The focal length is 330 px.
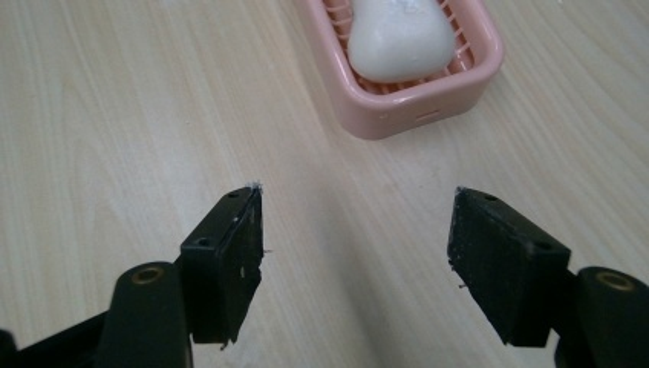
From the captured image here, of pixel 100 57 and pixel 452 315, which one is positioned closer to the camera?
pixel 452 315

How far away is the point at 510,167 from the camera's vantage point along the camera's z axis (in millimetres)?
182

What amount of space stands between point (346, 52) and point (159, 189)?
4.86 inches

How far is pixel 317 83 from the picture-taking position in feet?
0.65

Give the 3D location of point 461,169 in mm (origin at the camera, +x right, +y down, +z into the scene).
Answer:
(75, -8, 182)

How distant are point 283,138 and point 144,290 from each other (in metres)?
0.14

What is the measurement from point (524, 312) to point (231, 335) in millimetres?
60

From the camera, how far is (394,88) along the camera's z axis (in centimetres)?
16.5

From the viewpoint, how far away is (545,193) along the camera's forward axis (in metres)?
0.18

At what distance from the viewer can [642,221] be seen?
0.567 ft

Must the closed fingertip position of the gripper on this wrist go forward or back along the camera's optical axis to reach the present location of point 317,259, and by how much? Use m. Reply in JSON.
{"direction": "forward", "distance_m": 0.058}

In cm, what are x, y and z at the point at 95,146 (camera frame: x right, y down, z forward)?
(-13.0, -2.1, 18.8)

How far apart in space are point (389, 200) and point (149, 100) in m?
0.15

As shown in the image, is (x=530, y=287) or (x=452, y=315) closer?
(x=530, y=287)

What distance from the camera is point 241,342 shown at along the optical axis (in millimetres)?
161

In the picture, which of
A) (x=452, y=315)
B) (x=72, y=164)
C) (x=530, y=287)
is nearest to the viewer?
(x=530, y=287)

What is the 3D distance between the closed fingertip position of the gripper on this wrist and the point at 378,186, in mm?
71

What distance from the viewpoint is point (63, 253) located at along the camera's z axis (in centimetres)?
17.3

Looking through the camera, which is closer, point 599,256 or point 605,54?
point 599,256

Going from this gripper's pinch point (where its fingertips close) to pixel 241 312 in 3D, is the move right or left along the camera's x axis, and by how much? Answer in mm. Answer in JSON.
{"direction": "left", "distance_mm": 29}

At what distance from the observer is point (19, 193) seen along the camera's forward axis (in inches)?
7.15

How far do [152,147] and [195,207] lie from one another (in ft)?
0.14

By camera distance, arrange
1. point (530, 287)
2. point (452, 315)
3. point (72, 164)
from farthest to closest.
point (72, 164) → point (452, 315) → point (530, 287)

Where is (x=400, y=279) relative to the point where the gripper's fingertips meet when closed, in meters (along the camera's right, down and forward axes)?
(0.030, 0.042, 0.055)

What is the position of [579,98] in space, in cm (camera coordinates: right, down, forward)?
(14.9, -4.9, 19.2)

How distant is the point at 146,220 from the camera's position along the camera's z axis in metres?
0.18

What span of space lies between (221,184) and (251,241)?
10.2 centimetres
